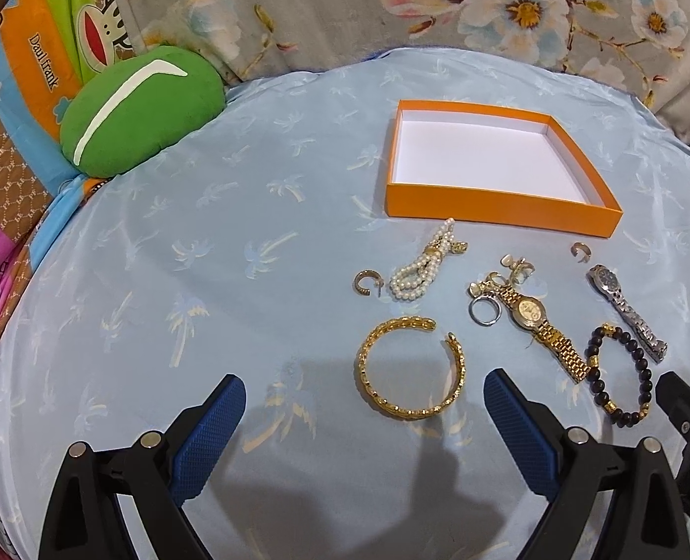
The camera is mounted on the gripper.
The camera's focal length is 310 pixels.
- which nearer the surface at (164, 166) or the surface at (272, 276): The surface at (272, 276).
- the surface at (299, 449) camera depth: 0.137 m.
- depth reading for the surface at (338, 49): 0.460 m.
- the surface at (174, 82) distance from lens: 0.421 m.
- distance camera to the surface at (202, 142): 0.406 m.
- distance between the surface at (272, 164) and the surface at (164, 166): 0.212 m.
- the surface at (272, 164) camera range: 0.319 m.
